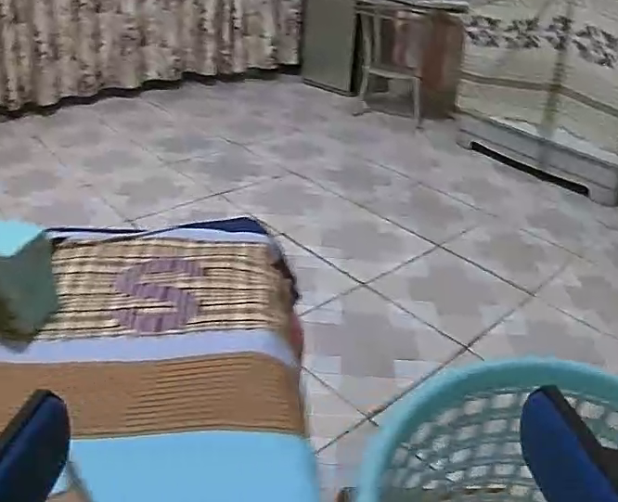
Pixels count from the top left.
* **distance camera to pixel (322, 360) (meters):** 1.13
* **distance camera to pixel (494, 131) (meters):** 2.13
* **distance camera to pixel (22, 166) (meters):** 1.87
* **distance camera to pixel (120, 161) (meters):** 1.95
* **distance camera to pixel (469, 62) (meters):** 2.11
